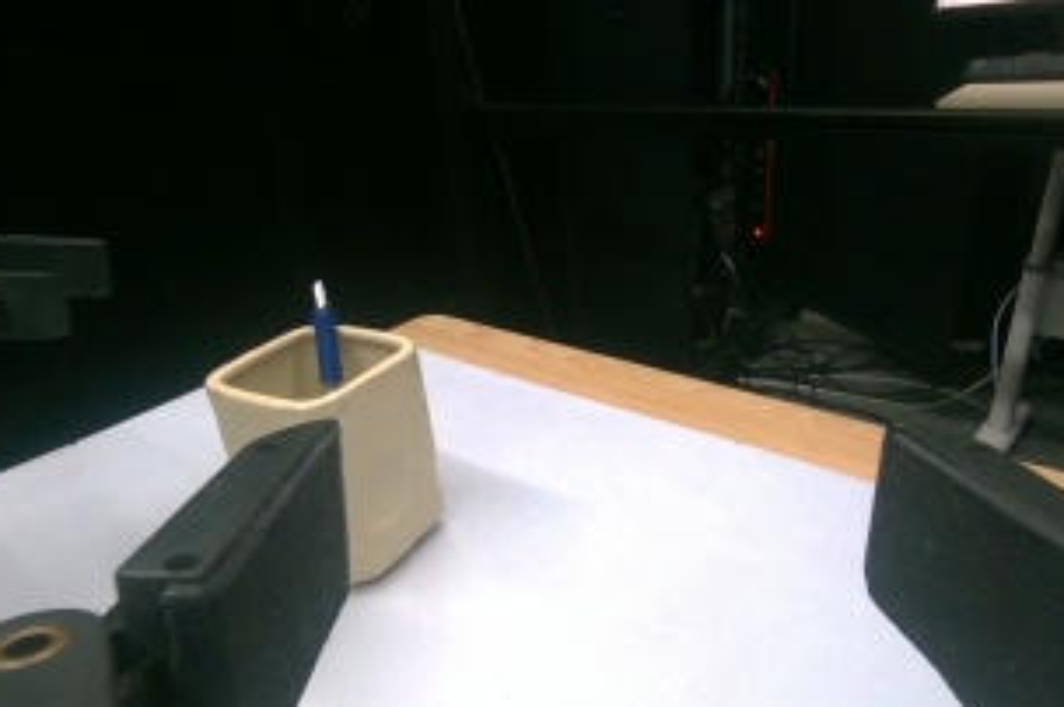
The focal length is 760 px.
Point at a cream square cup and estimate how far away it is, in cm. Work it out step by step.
Position in the image: (397, 509)
Endpoints: (288, 332), (400, 558)
Size in pixels = sqrt((400 - 288)^2 + (558 - 332)^2) = 252 px
Physical size: about 13.2 cm
Distance from the camera = focal length * physical size / size in pixels = 760 * 13.2 / 252 = 39.8 cm
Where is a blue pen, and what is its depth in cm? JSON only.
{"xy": [330, 348], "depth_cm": 38.5}
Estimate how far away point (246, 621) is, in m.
0.068
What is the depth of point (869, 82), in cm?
169.4
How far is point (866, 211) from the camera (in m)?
1.872
